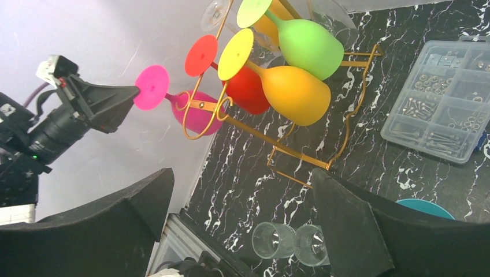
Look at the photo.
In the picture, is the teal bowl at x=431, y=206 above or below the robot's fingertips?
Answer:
below
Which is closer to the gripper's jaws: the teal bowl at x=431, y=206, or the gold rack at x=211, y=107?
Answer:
the gold rack
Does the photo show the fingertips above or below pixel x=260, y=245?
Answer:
above
